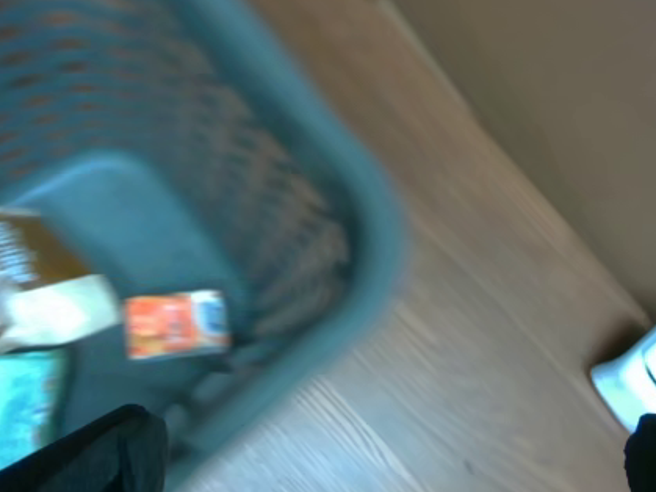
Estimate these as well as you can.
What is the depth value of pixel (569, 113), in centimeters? 58
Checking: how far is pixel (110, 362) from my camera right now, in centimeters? 45
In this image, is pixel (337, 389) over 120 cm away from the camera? No
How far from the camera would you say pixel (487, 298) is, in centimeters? 59
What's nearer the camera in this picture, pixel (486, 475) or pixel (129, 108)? pixel (129, 108)
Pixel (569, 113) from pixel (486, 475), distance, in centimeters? 43
